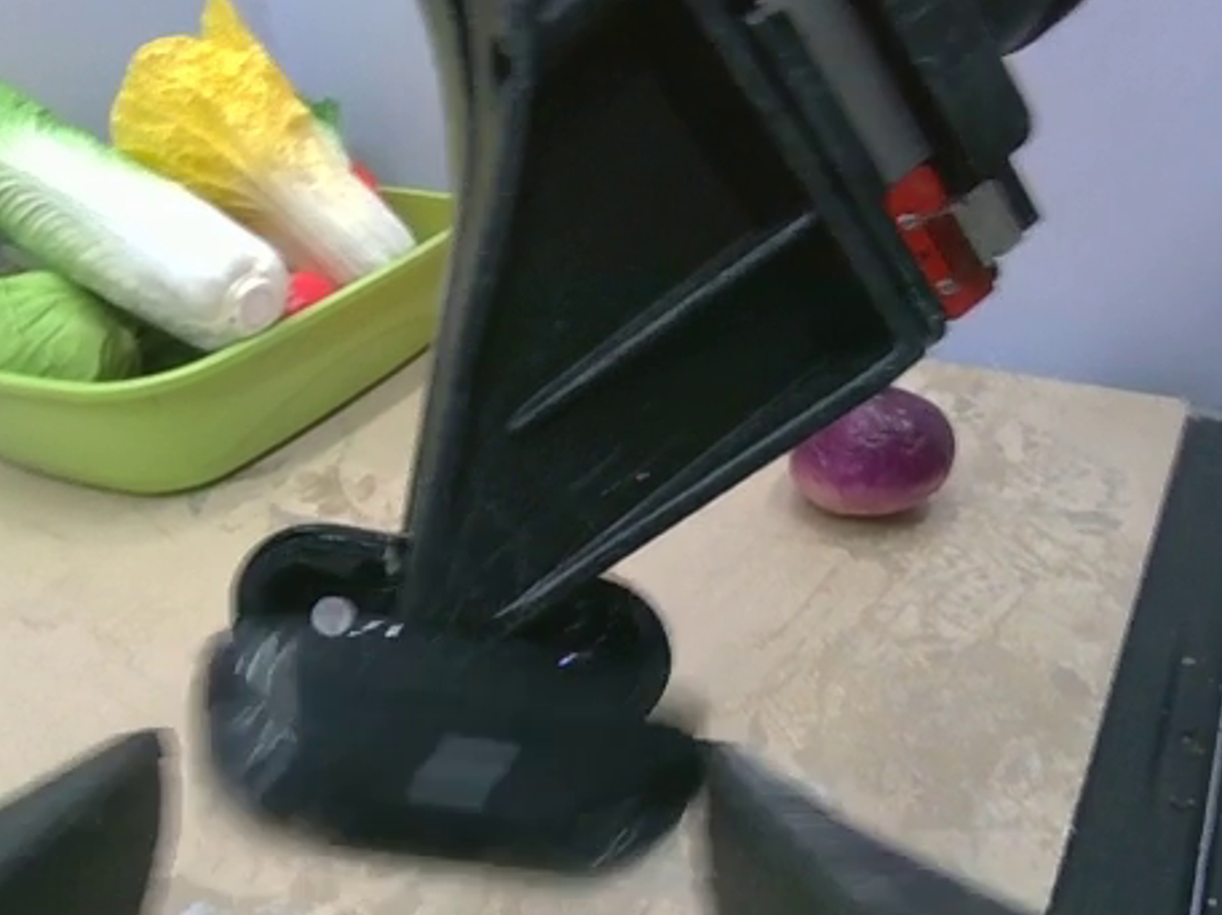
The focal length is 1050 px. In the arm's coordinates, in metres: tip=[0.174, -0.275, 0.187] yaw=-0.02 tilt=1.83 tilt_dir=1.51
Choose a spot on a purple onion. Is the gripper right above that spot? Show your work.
Purple onion: pixel (875, 464)
Spot straight below the gripper: (427, 780)
Gap right in the picture ≈ 0.178 m
Gap up in the picture ≈ 0.319 m
Picture right, in the arm's axes = (cos(yaw), sin(yaw)) = (cos(-0.02), sin(-0.02)) = (1.000, -0.020)
Picture up, in the arm's axes = (-sin(yaw), cos(yaw)) = (0.020, 1.000)
Move = gap right × picture right + gap up × picture up = 0.178 × (1.000, -0.020) + 0.319 × (0.020, 1.000) = (0.184, 0.315) m
Target = tip + move = (0.174, -0.275) + (0.184, 0.315) = (0.358, 0.040) m
Length of the move = √(0.184² + 0.315²) = 0.365 m
Lined up (within 0.02 m)? 0.365 ≥ 0.02, so no
